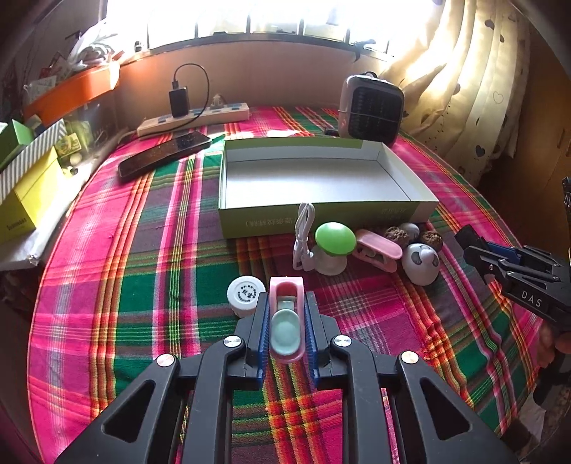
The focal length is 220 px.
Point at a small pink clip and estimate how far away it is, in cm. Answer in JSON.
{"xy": [286, 303], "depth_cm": 11.4}
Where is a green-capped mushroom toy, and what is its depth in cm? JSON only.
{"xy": [334, 243], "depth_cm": 16.4}
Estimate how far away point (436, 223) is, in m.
0.239
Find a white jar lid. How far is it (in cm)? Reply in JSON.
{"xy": [245, 294], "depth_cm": 14.4}
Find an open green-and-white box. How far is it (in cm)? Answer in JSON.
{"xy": [321, 171], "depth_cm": 28.2}
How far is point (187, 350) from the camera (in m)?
0.130
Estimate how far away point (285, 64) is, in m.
0.449
